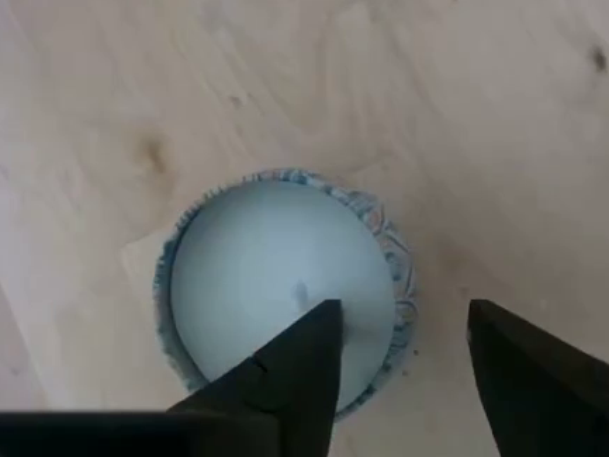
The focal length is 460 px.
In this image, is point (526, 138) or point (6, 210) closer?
point (526, 138)

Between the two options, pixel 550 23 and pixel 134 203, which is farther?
pixel 134 203

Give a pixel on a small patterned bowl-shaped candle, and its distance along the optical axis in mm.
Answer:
[280,286], 103 mm

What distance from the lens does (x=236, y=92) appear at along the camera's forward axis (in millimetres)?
138

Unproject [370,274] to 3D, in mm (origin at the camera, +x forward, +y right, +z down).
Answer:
(99, 15, 10)

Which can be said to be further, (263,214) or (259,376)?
(263,214)

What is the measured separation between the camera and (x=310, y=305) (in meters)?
0.102

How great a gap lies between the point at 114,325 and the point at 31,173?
5.7 cm

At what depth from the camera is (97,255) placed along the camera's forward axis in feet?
0.504

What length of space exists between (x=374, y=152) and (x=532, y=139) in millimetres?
43

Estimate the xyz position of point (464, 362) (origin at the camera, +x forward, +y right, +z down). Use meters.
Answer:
(0.122, 0.045, 0.038)

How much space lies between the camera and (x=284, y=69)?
13.4 cm

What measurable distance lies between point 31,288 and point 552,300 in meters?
0.163

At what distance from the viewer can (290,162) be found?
135 millimetres

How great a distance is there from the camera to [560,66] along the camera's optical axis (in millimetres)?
113

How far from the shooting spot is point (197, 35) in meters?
0.141

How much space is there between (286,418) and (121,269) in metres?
0.108

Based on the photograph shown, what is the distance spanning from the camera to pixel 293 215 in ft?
0.335
